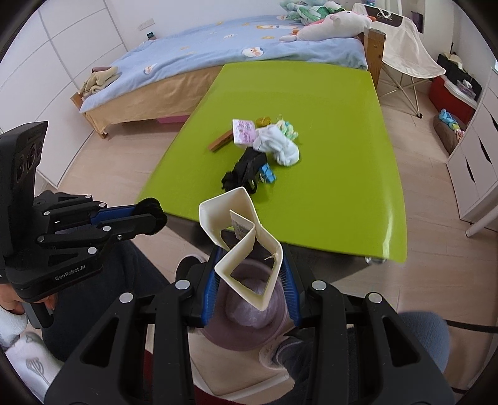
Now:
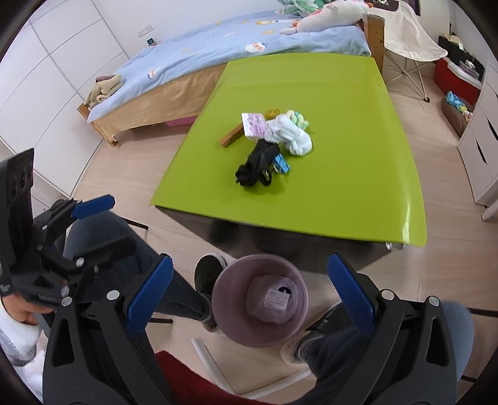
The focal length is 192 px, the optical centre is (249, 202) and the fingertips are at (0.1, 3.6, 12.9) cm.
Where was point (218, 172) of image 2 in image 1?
[204, 177]
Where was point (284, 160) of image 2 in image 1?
[271, 170]
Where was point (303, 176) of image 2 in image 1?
[288, 186]
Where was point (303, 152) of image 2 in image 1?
[290, 163]
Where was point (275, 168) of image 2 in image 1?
[261, 177]
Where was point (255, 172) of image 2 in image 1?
[241, 180]
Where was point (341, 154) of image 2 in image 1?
[328, 168]
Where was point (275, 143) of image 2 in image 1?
[263, 153]
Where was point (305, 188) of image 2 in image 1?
[289, 199]
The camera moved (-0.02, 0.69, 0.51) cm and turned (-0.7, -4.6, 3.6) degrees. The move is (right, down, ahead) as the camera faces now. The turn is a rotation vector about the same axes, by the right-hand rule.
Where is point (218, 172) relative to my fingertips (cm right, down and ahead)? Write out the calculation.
Same point in image 1: (204, 177)
Lens distortion: small
Corrected for the turn = (204, 177) rotated by (0.7, 4.6, -3.6) degrees = (218, 177)
Disparity in y = 177 - 172 = 5 px, too small to triangulate
Depth: about 30.9 cm
Right of the camera = (x - centre x) * depth / focal length = (218 - 249) * 30.9 / 192 = -5.0 cm
Down from the camera = (y - centre y) * depth / focal length = (172 - 202) * 30.9 / 192 = -4.8 cm
Offset = (right, down, depth) - fingertips = (-5.0, -4.8, 30.9) - (0.1, 3.6, 12.9) = (-5.1, -8.4, 18.0) cm
Would closing now pinch that exact spot? no
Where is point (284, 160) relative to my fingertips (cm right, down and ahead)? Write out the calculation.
Same point in image 1: (271, 170)
Lens distortion: small
Corrected for the turn = (271, 170) rotated by (0.7, 4.6, -3.6) degrees = (285, 165)
Disparity in y = 165 - 160 = 5 px, too small to triangulate
Depth: about 26.8 cm
Right of the camera: about 5.1 cm
Down from the camera: about -5.9 cm
Offset = (right, down, depth) - fingertips = (5.1, -5.9, 26.8) - (0.1, 3.6, 12.9) = (5.0, -9.5, 13.9) cm
Would closing now pinch that exact spot? no
